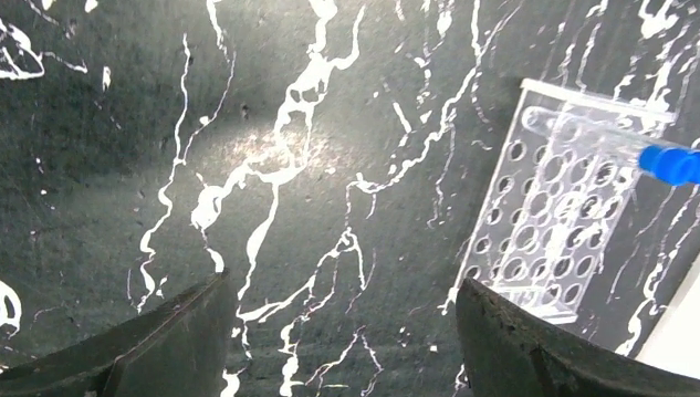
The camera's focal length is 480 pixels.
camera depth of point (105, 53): 168 millimetres
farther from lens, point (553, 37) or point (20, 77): Point (553, 37)
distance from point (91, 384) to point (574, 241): 311 millimetres
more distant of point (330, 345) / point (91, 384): Point (330, 345)
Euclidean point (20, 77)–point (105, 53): 28 millimetres
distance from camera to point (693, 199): 352 millimetres
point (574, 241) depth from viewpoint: 316 millimetres
